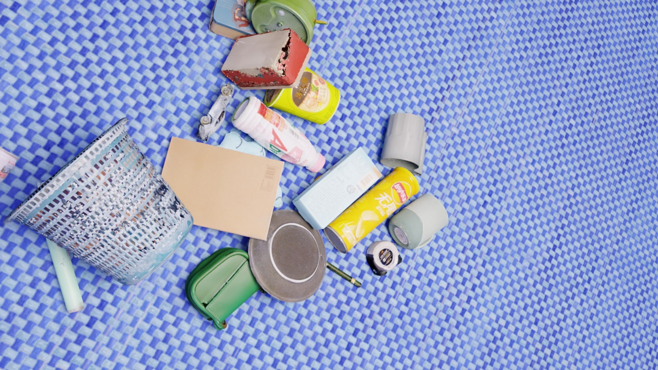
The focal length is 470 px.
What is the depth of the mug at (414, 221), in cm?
101.0
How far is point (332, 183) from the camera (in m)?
0.901
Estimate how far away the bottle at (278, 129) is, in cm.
91.3
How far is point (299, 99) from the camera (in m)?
0.874
